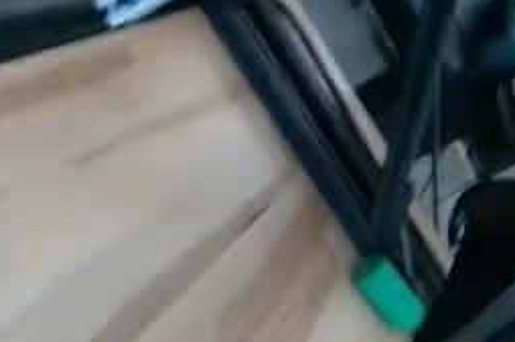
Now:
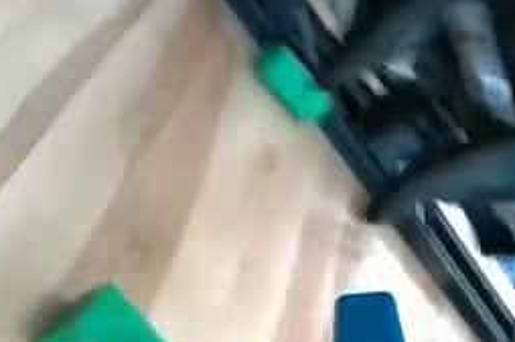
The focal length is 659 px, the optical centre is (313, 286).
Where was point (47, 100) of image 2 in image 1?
[154, 299]
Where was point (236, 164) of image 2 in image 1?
out of view
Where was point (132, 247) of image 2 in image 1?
out of view
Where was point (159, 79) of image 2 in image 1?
[261, 284]
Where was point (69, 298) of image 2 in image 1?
out of view
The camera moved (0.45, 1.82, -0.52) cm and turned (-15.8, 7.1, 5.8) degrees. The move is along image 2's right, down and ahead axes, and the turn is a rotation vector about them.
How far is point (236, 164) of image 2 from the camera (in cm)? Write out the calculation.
In image 1: out of view, so can't triangulate
Depth ≈ 44.1 cm
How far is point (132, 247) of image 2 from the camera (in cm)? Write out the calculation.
In image 1: out of view, so can't triangulate
Depth ≈ 33.5 cm
